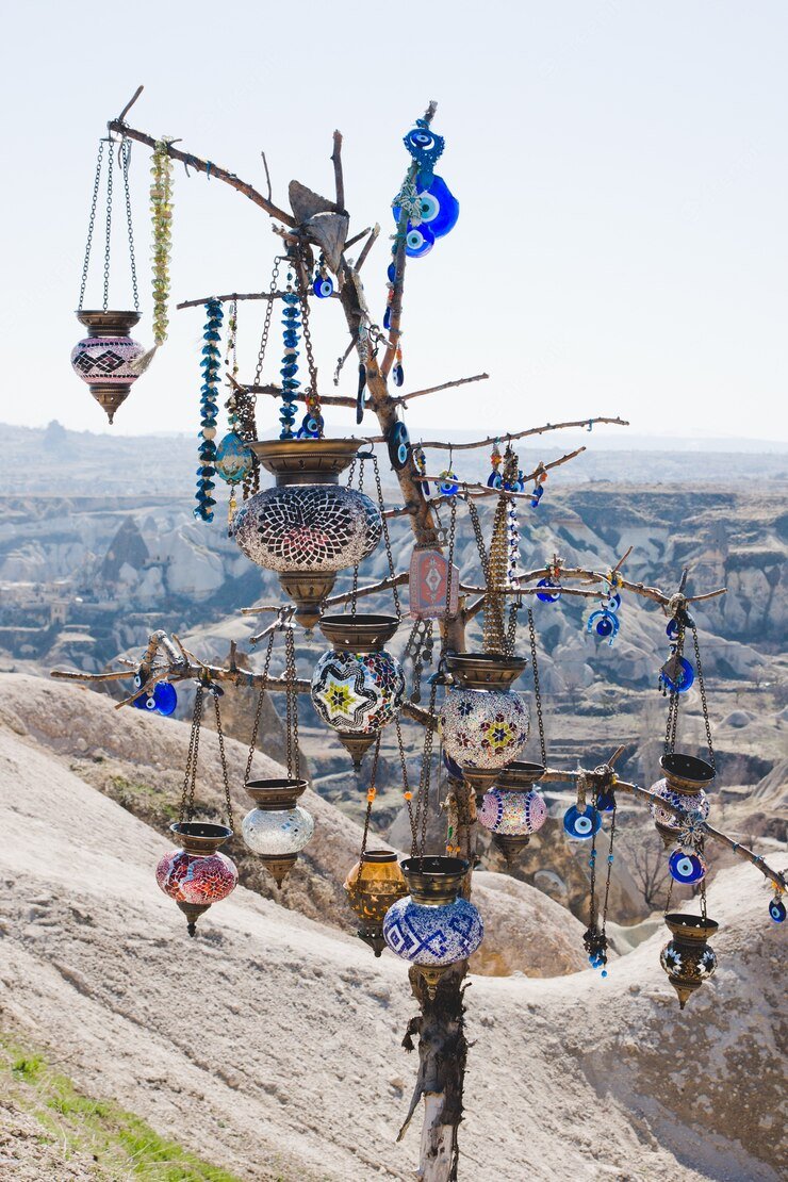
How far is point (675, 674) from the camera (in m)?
7.10
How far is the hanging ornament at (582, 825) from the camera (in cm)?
719.9
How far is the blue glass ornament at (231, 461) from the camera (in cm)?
621.9
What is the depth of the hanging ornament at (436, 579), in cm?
628.1
